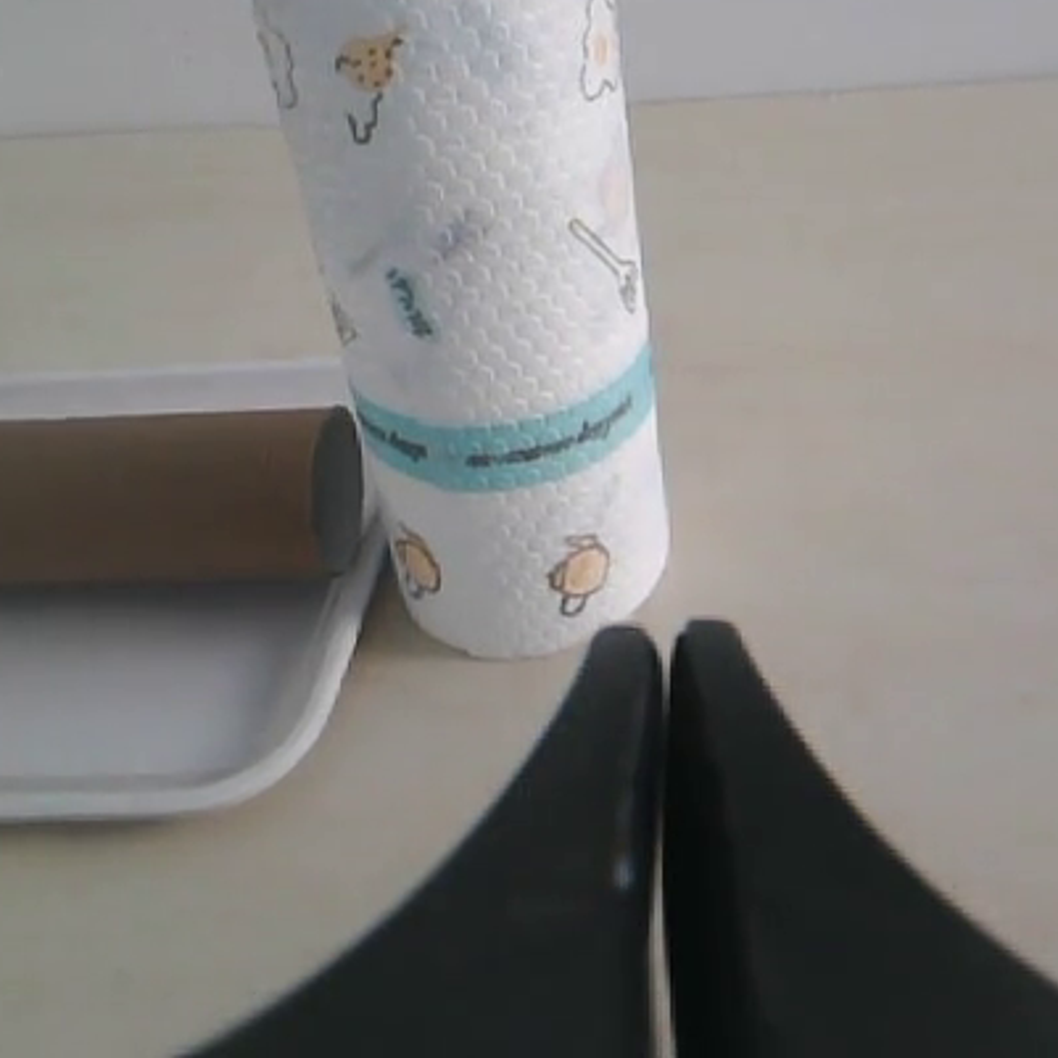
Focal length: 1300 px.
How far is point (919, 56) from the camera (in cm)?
65.9
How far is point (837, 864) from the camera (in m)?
0.078
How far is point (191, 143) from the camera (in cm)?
70.0
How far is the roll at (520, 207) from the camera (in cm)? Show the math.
Real size ≈ 7.7 cm
Edge pixels: (313, 230), (633, 196)
Size in the image = √((633 − 313)² + (230 − 196)²) = 322 px
Distance = focal length × real size ÷ size in the image = 1300 × 7.7 ÷ 322 = 31.1 cm
